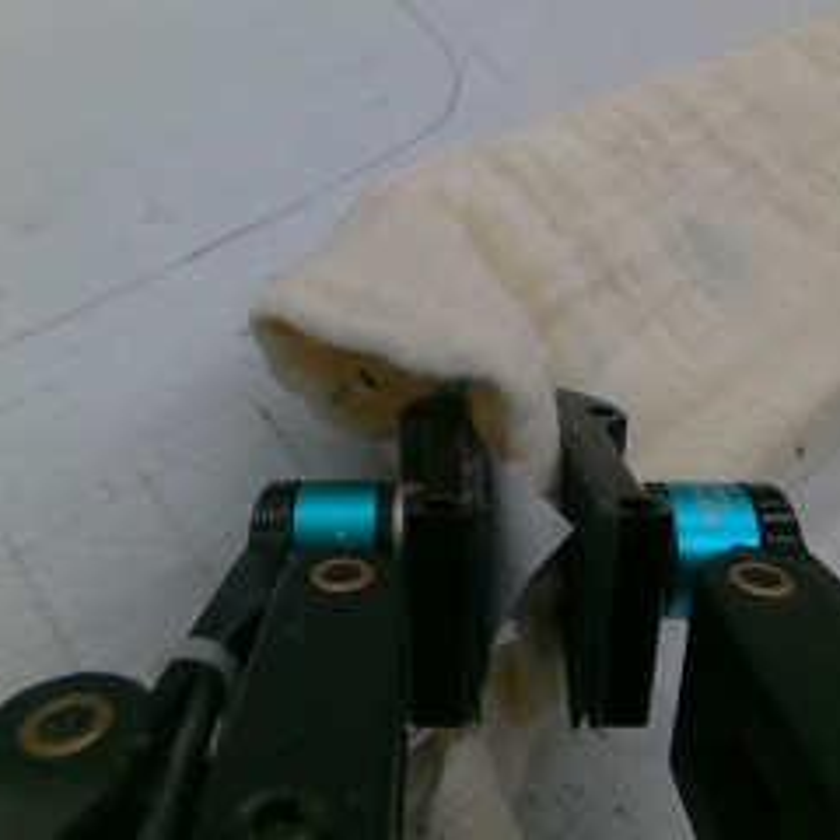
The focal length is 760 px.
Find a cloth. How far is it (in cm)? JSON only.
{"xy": [586, 278], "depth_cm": 12.3}
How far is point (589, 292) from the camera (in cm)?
12.3
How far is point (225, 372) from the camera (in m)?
0.121
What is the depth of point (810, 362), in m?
0.118
